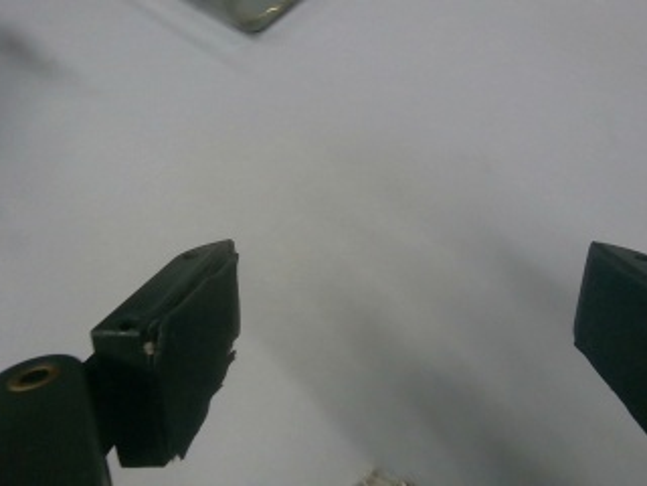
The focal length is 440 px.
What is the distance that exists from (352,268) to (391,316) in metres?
0.028

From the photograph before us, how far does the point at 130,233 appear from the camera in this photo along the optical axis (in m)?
0.227

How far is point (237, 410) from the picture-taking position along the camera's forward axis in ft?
0.576

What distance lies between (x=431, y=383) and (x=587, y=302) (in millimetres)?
86

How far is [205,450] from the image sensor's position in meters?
0.172

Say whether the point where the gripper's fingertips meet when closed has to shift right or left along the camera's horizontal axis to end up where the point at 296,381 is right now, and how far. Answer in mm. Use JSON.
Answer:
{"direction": "left", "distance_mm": 29}

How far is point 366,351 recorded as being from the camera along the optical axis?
6.86 inches

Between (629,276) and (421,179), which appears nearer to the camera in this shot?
(629,276)

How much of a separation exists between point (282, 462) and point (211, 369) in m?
0.100

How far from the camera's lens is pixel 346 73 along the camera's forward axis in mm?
246

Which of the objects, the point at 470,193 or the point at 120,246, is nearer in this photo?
the point at 470,193

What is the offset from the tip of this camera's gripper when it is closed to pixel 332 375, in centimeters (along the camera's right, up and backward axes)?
(-1.5, -4.6, -6.2)

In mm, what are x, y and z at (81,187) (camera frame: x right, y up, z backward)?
(-130, 30, -250)

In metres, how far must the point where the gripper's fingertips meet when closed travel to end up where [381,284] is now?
0.075

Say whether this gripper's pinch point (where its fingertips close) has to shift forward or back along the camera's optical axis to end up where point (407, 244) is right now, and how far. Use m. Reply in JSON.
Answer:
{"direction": "forward", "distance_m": 0.080}

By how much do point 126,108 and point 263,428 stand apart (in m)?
0.204

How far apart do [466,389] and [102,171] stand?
0.218 meters

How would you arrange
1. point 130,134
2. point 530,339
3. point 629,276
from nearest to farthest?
point 629,276
point 530,339
point 130,134

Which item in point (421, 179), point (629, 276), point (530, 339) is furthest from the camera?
point (421, 179)

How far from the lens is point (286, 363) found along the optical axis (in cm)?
18.0

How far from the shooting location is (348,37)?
25.9 cm

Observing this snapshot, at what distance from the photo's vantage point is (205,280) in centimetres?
8.0

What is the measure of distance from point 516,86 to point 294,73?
0.123 metres

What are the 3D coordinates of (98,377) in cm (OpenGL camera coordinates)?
(-3.2, -1.9, -6.6)

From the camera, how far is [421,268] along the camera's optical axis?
185mm

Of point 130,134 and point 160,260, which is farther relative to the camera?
point 130,134

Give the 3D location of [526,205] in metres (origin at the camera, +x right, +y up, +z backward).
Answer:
(0.090, 0.017, -0.186)
